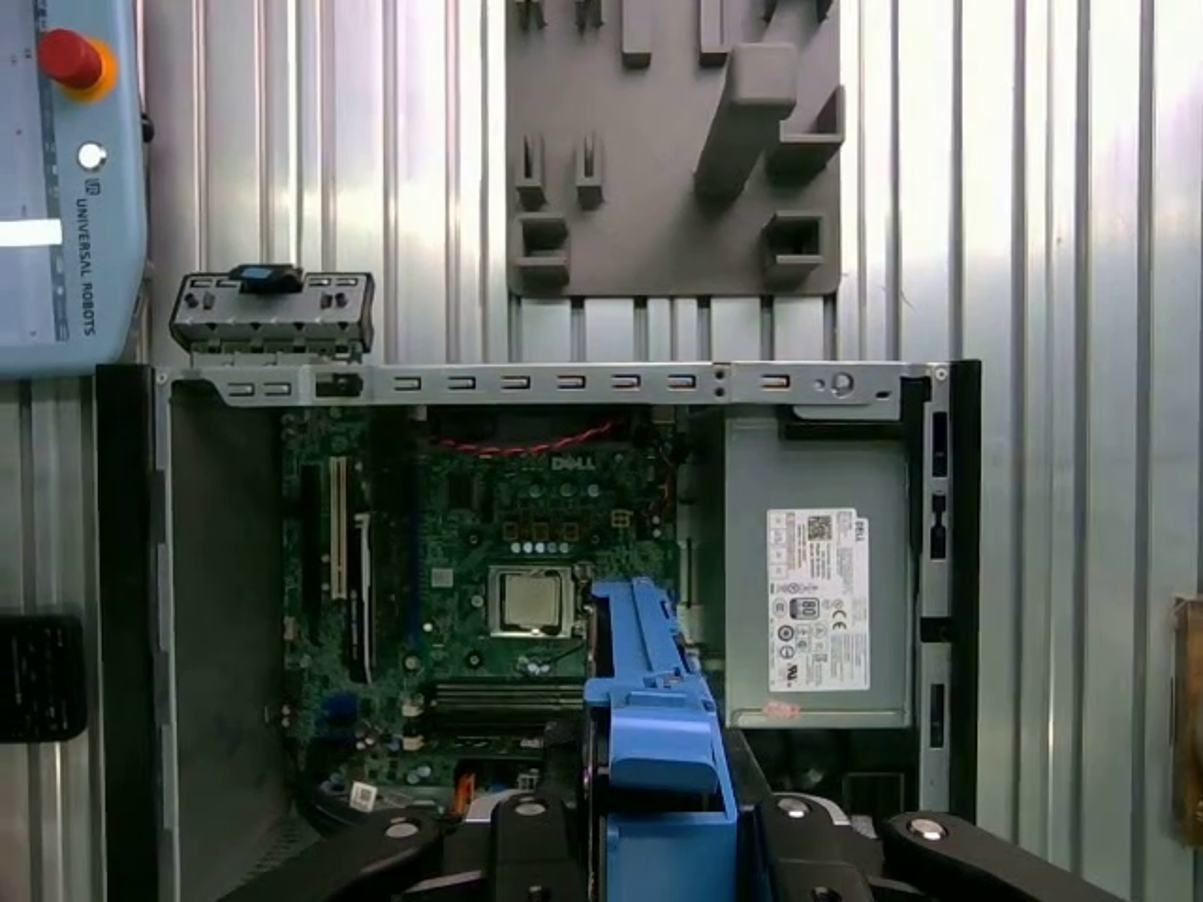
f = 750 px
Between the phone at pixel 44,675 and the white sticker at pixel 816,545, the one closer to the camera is the white sticker.
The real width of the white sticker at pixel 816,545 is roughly 42 mm.
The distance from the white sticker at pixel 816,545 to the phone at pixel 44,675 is 478 mm.
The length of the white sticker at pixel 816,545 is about 76 mm.
